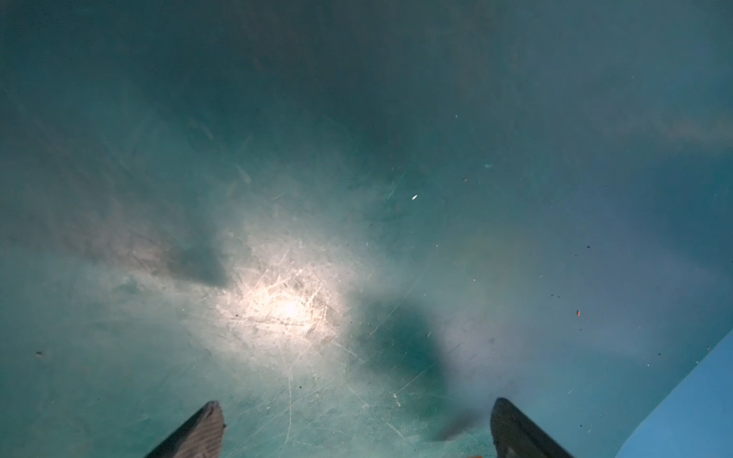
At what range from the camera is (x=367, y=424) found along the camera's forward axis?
0.199 meters

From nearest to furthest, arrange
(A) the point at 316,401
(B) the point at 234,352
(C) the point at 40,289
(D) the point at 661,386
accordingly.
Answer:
(C) the point at 40,289 → (B) the point at 234,352 → (A) the point at 316,401 → (D) the point at 661,386

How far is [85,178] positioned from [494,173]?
0.175 metres

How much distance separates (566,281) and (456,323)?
0.106 meters

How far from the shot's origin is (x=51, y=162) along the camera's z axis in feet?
0.269

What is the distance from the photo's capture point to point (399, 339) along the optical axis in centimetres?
17.4

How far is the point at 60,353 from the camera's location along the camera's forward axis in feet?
0.334

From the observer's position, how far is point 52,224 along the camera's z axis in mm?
87

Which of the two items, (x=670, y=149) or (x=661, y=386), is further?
(x=661, y=386)

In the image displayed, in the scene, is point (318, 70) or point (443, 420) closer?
point (318, 70)

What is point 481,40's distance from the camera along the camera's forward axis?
4.69 inches

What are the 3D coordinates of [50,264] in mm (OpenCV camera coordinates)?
(-113, 12, 91)

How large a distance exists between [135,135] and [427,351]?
0.194 m

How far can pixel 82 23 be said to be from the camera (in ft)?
0.246

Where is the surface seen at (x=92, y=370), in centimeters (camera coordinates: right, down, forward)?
(-12.0, 5.8, 10.9)

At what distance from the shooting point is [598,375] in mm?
339

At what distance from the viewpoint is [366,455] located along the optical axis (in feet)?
0.714

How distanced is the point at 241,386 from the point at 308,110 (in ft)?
0.454

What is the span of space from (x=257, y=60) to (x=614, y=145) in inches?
8.23

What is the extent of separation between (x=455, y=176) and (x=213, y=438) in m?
0.143

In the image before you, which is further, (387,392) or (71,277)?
(387,392)

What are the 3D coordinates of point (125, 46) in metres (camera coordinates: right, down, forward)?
(-0.071, -0.050, 0.080)

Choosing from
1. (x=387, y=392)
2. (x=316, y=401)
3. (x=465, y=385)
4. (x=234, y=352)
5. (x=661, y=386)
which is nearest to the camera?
(x=234, y=352)
